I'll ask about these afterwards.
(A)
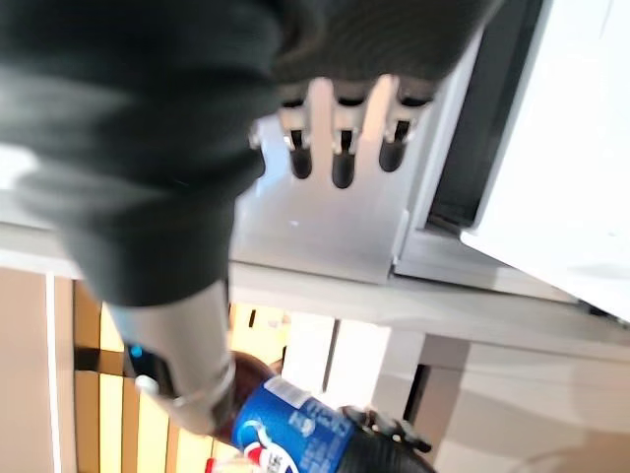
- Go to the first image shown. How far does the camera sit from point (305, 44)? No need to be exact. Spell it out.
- six centimetres
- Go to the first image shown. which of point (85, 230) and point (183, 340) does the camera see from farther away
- point (183, 340)
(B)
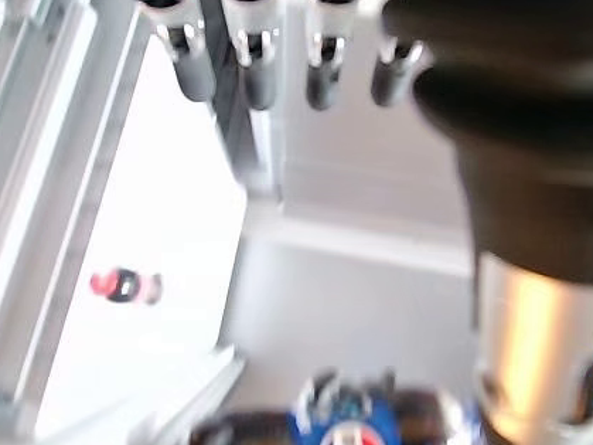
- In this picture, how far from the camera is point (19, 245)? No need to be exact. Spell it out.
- thirty-two centimetres
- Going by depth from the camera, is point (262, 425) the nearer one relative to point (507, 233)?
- no
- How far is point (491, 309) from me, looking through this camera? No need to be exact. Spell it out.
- ten centimetres
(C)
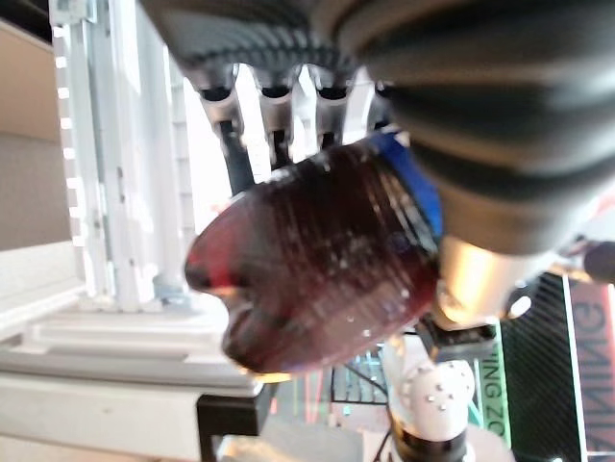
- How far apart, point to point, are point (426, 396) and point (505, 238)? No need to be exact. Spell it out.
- twenty-one centimetres
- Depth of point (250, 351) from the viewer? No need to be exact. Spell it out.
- ten centimetres
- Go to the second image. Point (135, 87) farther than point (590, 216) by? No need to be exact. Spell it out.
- thirty centimetres
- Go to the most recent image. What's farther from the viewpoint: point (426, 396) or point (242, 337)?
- point (426, 396)
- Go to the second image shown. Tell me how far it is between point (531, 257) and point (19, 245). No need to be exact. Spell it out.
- thirty-four centimetres
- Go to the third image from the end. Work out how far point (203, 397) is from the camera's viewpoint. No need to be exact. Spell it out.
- sixteen centimetres
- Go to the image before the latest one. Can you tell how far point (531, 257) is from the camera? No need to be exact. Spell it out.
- eight centimetres
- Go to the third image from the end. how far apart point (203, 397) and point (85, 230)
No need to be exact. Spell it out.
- thirteen centimetres
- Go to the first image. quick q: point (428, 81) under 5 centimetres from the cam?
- no
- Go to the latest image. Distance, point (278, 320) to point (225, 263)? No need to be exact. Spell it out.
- three centimetres
